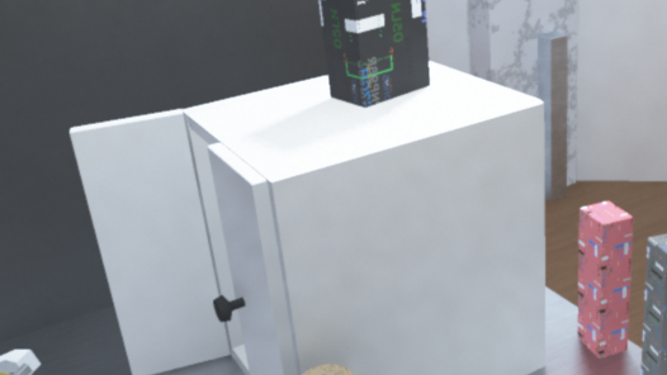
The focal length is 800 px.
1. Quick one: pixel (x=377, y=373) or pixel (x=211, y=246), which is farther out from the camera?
Pixel (x=211, y=246)
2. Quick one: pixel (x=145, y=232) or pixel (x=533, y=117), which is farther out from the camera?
Pixel (x=145, y=232)
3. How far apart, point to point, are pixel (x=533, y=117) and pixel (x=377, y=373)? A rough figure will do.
Approx. 302 mm
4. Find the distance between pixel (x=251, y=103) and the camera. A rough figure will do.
Approx. 898 mm
